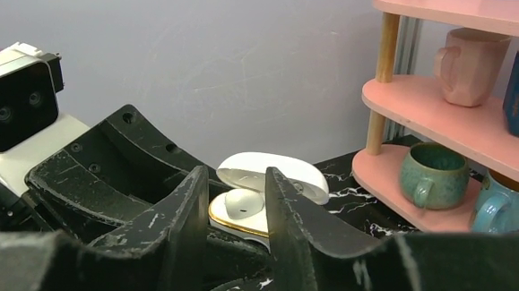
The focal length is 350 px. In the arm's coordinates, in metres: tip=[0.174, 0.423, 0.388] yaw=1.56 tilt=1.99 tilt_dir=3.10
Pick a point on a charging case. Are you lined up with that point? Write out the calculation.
Charging case: pixel (244, 169)
Spot straight below the gripper: (237, 206)
Error right in the picture ~ 0.005 m
Error up in the picture ~ 0.008 m
Picture right, in the arm's axes = (cos(yaw), sin(yaw)) = (cos(1.56), sin(1.56)) = (0.011, 1.000)
Picture up, in the arm's axes = (-sin(yaw), cos(yaw)) = (-1.000, 0.011)
Move = error right * picture right + error up * picture up = 0.005 * (0.011, 1.000) + 0.008 * (-1.000, 0.011) = (-0.008, 0.005) m
Target = tip + move = (0.174, 0.423) + (-0.008, 0.005) = (0.166, 0.428) m
Distance to move = sqrt((-0.008)**2 + 0.005**2) = 0.009 m
Lined up (within 0.02 m)? 0.009 < 0.02, so yes
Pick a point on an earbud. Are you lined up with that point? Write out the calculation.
Earbud: pixel (244, 202)
Spot straight below the gripper: (237, 206)
Error right in the picture ~ 0.004 m
Error up in the picture ~ 0.002 m
Picture right, in the arm's axes = (cos(yaw), sin(yaw)) = (cos(1.56), sin(1.56)) = (0.011, 1.000)
Picture up, in the arm's axes = (-sin(yaw), cos(yaw)) = (-1.000, 0.011)
Move = error right * picture right + error up * picture up = 0.004 * (0.011, 1.000) + 0.002 * (-1.000, 0.011) = (-0.002, 0.004) m
Target = tip + move = (0.174, 0.423) + (-0.002, 0.004) = (0.172, 0.427) m
Distance to move = sqrt((-0.002)**2 + 0.004**2) = 0.004 m
Lined up (within 0.02 m)? 0.004 < 0.02, so yes
